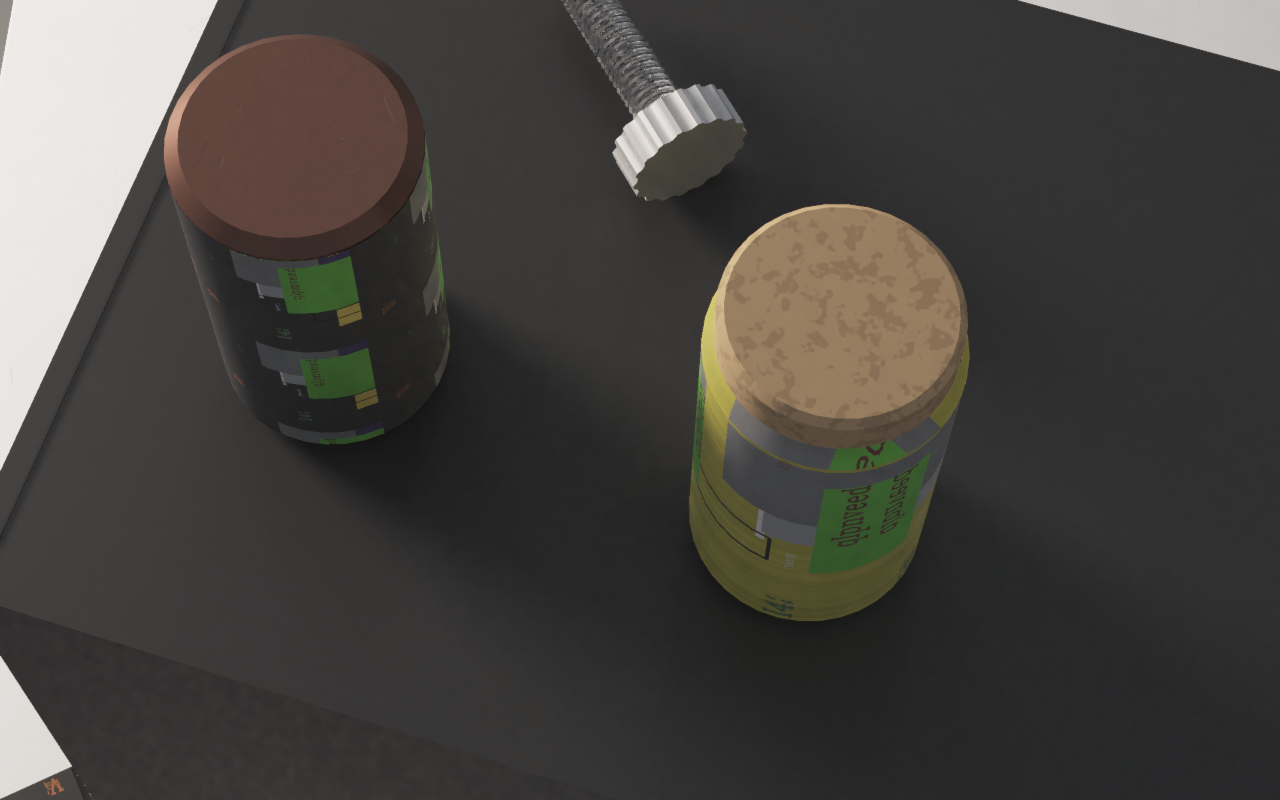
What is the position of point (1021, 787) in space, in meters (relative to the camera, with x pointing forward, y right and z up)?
(0.705, 0.105, -0.106)

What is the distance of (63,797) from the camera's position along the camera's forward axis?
119.5cm

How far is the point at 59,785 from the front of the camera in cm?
119.7

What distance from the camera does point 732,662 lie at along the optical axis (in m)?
0.719

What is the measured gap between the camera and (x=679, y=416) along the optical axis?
75.0 cm

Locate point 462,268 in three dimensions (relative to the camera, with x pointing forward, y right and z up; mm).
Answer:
(770, -53, 39)

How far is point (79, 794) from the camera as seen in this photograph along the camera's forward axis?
47.06 inches

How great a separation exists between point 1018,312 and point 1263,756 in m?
0.149

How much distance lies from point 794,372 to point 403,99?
0.417 ft

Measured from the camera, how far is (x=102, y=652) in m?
0.733

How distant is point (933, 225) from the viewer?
0.778m

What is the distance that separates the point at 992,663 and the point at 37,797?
617mm

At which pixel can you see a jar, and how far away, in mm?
(824, 409), 606 mm

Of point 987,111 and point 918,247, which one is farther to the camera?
point 987,111

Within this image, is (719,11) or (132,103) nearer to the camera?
(719,11)

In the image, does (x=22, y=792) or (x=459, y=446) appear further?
(x=22, y=792)

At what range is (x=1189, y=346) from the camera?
2.500 feet

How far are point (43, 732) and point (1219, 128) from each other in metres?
0.704

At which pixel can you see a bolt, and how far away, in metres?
(663, 115), 0.750 metres
